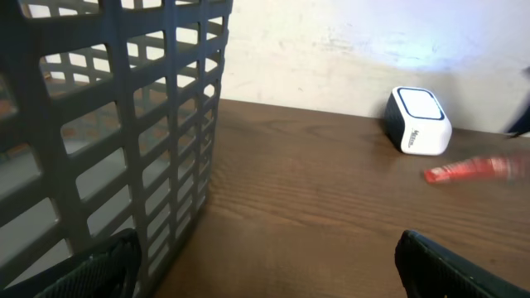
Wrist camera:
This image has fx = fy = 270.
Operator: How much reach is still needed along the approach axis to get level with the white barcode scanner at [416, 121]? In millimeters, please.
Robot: 359 millimeters
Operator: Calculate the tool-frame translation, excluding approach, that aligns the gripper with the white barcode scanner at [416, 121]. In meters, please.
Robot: Right by 0.256 meters, then down by 0.084 meters
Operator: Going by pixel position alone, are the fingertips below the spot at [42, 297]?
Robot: No
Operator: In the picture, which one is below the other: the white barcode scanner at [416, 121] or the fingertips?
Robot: The fingertips
